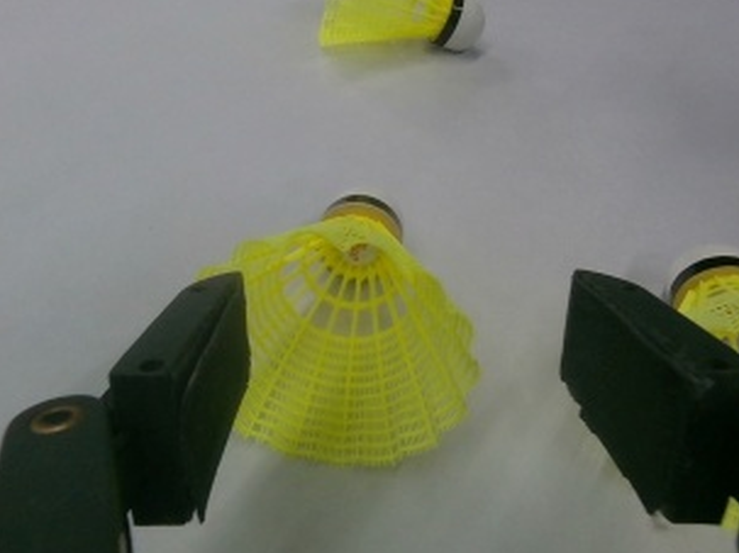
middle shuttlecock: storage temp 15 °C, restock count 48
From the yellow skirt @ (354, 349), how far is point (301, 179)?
82 millimeters.

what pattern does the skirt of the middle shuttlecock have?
It has an open mesh pattern with ribs fanning out from the base.

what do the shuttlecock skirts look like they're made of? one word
Plastic

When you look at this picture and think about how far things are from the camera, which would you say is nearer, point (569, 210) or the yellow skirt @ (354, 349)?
The yellow skirt @ (354, 349).

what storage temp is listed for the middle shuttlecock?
The listed storage temp is 15 °C.

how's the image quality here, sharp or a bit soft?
The image is a bit soft and low-res, but the objects are still easy to make out.

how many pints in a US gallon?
8 pints

